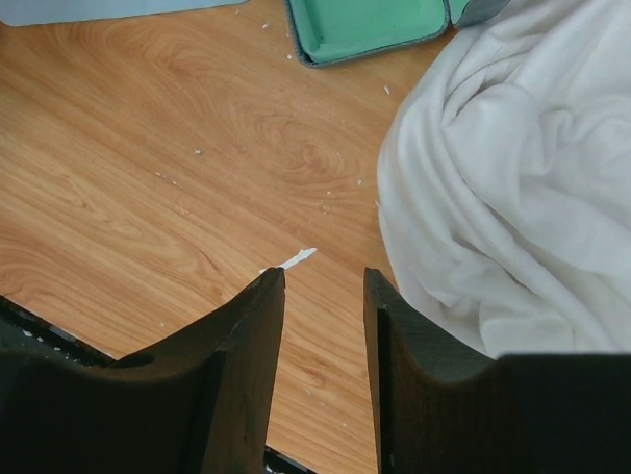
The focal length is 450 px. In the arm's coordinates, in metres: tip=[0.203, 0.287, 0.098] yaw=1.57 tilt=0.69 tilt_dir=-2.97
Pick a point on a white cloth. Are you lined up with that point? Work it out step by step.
White cloth: pixel (582, 164)
Where the gripper would land if it went straight down: (352, 230)
Offset right in the picture ≈ 0.100 m
Offset up in the picture ≈ 0.035 m
Picture right, in the arm's axes = (cos(yaw), sin(yaw)) = (cos(1.57), sin(1.57)) = (0.001, 1.000)
Picture up, in the arm's axes = (-sin(yaw), cos(yaw)) = (-1.000, 0.001)
Move = offset right × picture right + offset up × picture up = 0.100 × (0.001, 1.000) + 0.035 × (-1.000, 0.001) = (-0.035, 0.100) m
New position = tip + move = (0.203, 0.287) + (-0.035, 0.100) = (0.168, 0.387) m
Length of the move = √((-0.035)² + 0.100²) = 0.106 m
Lined up (within 0.02 m)? 0.106 ≥ 0.02, so no
